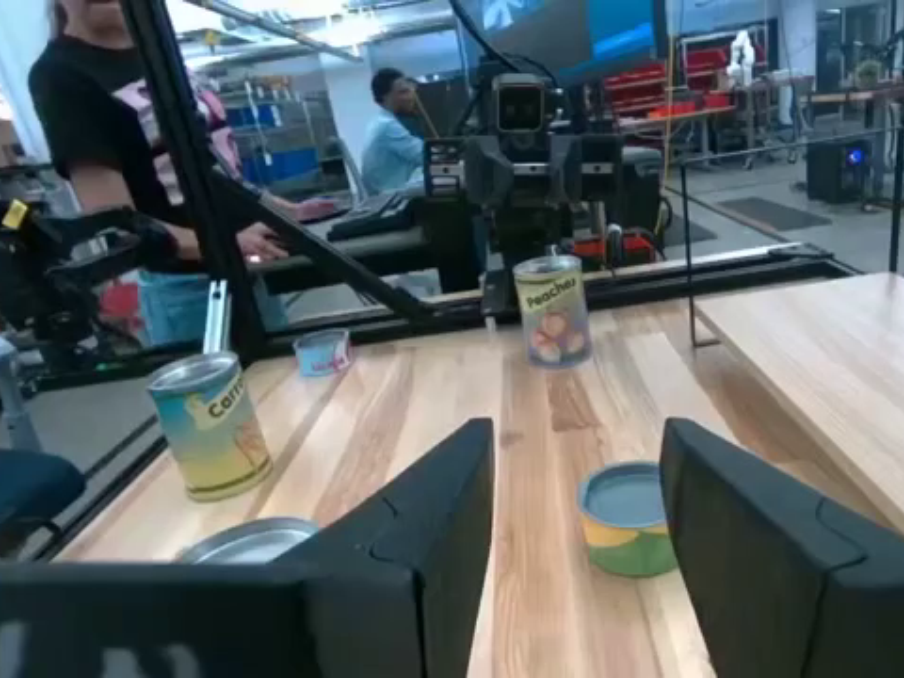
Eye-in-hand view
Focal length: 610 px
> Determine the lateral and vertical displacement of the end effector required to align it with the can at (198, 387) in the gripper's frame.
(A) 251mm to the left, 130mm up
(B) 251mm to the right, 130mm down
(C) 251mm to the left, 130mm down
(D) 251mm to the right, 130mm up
C
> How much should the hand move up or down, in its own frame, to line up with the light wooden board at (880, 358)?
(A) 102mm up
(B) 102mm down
B
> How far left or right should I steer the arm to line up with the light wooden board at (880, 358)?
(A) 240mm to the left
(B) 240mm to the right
B
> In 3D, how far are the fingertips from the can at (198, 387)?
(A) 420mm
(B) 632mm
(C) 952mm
A
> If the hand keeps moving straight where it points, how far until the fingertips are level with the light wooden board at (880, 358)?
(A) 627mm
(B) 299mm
B
